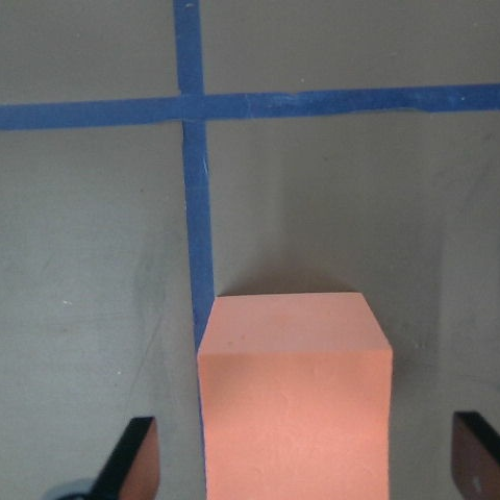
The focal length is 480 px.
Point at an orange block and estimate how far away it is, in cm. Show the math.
Location: (295, 367)
Edge pixels: (201, 396), (390, 396)
Size in the image = 390 - 201 = 189 px
True size ≈ 6.0 cm
Distance = focal length · true size / size in the image = 480 · 6.0 / 189 = 15.2 cm
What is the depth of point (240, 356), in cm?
15.2
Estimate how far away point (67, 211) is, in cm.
20.2
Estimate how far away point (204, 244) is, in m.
0.203
